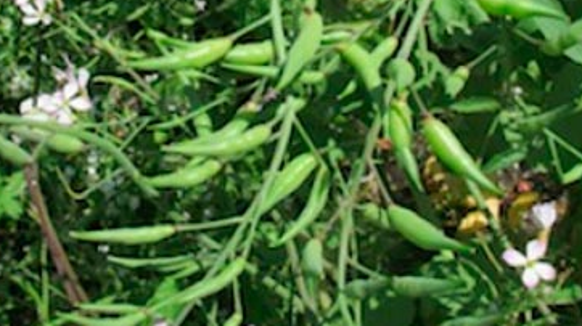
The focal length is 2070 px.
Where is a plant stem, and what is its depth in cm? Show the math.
Position in the image: (53, 238)
Endpoints: (26, 164), (77, 304)
Span in pixels = √((77 − 26)² + (304 − 164)²) = 149 px
Physical span ≈ 6.7 cm
Depth = focal length × physical span ÷ span in pixels = 2070 × 6.7 ÷ 149 = 93.1 cm
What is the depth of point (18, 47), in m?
1.112
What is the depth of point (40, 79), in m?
1.120
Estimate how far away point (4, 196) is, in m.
0.969
